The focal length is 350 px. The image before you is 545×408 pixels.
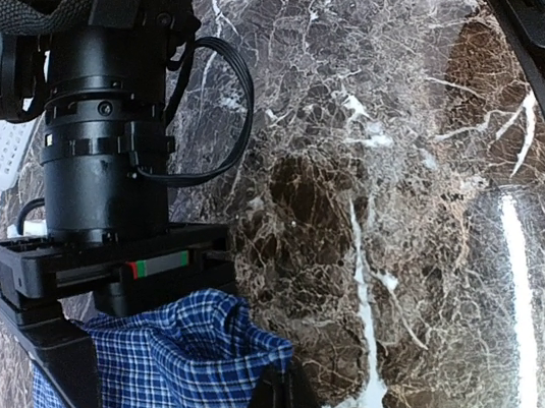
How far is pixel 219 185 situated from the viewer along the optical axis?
0.716 feet

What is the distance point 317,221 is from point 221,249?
0.184 ft

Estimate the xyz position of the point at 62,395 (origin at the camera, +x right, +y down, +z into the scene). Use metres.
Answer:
(-0.075, 0.069, 0.097)

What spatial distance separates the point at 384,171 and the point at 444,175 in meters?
0.032

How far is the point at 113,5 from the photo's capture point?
90mm

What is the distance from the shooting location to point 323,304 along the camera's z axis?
16.8 cm

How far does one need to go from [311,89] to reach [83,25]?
0.146 m

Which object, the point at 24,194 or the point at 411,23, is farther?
the point at 24,194

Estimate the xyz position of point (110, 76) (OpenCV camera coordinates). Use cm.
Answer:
(-6.0, -4.7, 11.4)

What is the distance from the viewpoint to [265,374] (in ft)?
0.273

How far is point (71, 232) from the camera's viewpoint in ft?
0.375

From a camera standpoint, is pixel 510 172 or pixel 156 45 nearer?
pixel 156 45

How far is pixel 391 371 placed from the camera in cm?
14.4

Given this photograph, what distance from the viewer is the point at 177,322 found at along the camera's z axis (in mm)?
132

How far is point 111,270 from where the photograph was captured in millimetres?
114

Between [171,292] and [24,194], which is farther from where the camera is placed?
[24,194]
